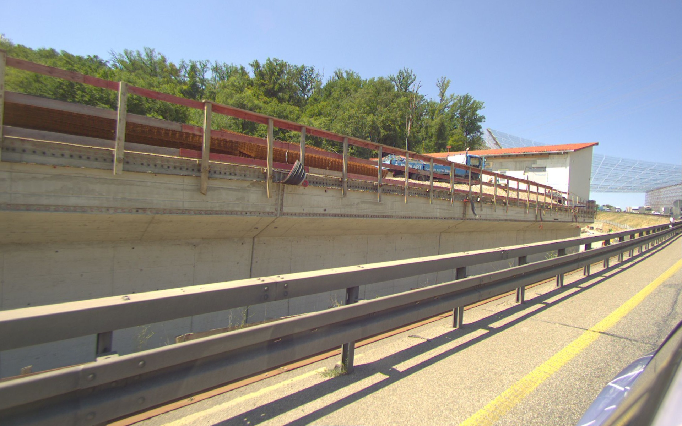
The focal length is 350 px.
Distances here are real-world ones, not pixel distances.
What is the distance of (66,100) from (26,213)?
1965 mm

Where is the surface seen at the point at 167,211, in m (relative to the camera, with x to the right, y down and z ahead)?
(-3.54, 0.05, 7.38)

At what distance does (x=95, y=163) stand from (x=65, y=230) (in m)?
1.45

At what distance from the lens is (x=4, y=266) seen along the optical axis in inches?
258

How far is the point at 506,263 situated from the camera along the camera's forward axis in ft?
73.2

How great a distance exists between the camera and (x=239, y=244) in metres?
9.72

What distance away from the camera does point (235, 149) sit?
10482 millimetres

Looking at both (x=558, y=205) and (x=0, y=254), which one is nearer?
(x=0, y=254)

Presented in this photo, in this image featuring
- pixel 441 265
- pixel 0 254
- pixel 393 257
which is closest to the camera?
pixel 0 254

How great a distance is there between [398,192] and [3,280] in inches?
413

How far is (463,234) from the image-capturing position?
1828 cm

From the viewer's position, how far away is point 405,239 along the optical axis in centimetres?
1483

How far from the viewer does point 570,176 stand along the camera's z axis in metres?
30.5

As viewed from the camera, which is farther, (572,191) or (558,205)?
(572,191)

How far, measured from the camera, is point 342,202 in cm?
1073

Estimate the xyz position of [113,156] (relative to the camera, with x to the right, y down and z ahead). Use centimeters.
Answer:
(-421, -97, 666)

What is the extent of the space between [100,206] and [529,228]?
25839mm

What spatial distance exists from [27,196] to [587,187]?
42.3m

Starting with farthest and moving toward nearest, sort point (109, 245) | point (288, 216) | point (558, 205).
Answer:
point (558, 205), point (288, 216), point (109, 245)

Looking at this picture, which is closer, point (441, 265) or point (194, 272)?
point (194, 272)

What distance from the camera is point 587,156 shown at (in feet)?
114

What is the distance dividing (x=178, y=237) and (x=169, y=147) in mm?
2099

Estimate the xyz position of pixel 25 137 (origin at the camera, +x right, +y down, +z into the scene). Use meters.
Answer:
(-5.14, -1.13, 5.82)
